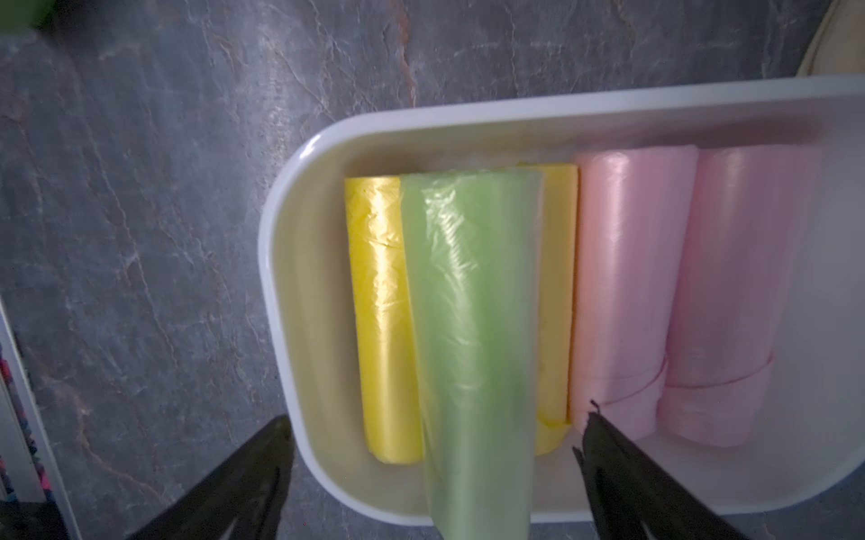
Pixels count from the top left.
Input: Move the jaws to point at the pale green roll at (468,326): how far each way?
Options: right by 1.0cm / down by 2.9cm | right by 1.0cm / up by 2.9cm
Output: right by 1.0cm / up by 2.9cm
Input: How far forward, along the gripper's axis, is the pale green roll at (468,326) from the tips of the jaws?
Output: 1.4cm
